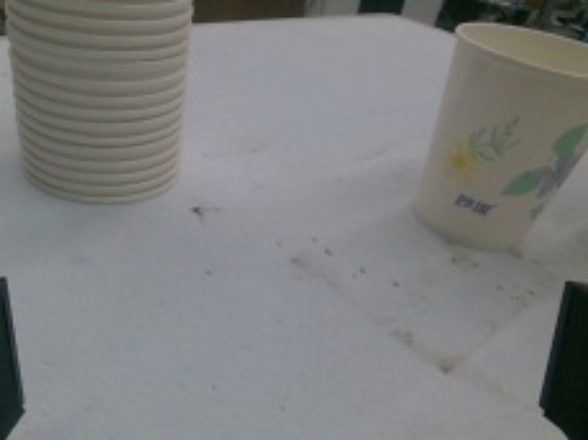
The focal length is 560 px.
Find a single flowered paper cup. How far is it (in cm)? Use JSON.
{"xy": [527, 134], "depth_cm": 21.8}
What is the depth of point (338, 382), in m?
0.176
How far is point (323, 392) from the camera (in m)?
0.172
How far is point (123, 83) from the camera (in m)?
0.211
